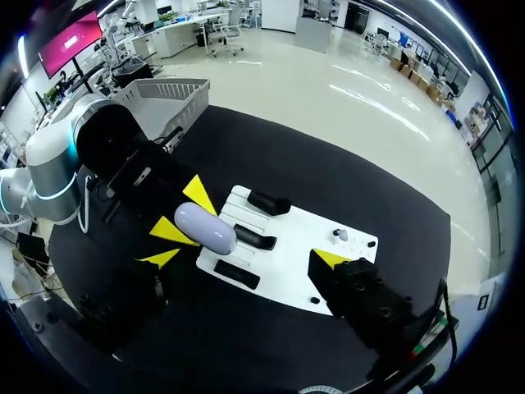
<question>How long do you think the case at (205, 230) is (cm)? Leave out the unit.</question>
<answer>5.0</answer>
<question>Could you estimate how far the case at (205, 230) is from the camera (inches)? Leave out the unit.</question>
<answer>4.4</answer>
